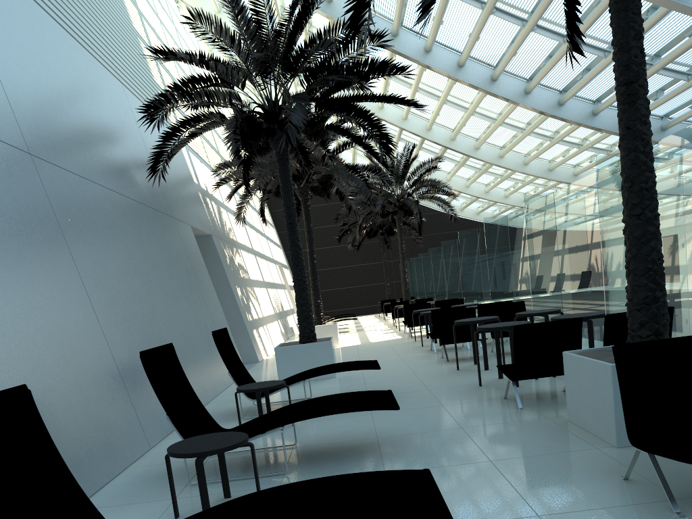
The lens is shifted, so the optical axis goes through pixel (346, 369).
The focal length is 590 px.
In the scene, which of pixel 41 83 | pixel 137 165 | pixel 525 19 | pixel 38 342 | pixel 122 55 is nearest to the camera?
pixel 38 342

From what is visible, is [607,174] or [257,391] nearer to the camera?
[257,391]

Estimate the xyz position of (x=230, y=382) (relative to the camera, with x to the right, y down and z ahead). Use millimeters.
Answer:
(-2150, 241, 10929)

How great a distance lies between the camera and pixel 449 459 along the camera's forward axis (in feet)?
15.4

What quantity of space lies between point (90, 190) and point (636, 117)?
20.0 ft

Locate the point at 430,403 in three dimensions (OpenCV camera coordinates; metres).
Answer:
(1.00, 0.41, 7.00)

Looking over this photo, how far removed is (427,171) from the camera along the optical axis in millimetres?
21971

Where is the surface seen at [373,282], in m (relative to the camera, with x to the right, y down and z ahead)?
(1.62, -5.12, 34.93)

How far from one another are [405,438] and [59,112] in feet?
19.1

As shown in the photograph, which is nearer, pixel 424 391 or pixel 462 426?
pixel 462 426

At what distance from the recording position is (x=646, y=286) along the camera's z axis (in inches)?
188

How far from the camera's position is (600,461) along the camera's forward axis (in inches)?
167

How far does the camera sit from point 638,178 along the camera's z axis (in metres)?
4.71

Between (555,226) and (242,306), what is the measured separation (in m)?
8.04

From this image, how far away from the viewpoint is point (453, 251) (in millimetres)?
18246

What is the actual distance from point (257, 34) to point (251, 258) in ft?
35.0

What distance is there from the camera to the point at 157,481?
16.8 ft

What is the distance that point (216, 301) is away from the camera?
1216 cm

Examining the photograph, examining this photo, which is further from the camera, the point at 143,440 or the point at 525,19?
the point at 525,19

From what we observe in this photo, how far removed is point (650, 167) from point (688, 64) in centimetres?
1083

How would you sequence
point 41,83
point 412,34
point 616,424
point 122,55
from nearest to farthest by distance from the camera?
point 616,424 < point 41,83 < point 122,55 < point 412,34

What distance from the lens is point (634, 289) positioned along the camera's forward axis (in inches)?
191

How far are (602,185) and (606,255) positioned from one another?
2.68 feet
